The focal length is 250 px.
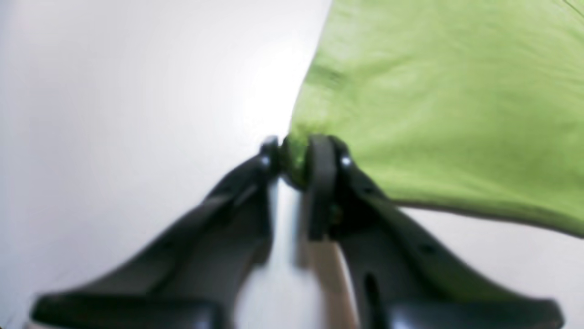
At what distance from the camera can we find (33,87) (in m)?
0.122

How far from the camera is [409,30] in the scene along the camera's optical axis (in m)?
0.150

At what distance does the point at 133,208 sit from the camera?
110mm

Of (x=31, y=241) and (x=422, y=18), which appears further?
(x=422, y=18)

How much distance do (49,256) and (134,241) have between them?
35mm

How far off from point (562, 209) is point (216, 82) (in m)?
0.194

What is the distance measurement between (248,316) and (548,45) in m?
0.235

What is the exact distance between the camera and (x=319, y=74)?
132 mm

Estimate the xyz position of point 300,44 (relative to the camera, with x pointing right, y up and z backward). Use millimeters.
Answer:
(2, 70, -140)

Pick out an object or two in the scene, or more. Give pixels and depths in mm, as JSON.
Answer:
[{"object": "T-shirt", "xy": [433, 92], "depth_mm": 140}]

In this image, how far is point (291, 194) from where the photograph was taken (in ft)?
0.376

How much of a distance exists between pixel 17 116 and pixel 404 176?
190mm

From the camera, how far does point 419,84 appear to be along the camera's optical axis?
0.141 m

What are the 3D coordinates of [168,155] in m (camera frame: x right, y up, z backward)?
(-0.061, 0.005, -0.118)

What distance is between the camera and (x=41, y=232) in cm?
10.4

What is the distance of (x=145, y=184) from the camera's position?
0.113 m

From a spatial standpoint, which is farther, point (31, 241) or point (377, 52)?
point (377, 52)
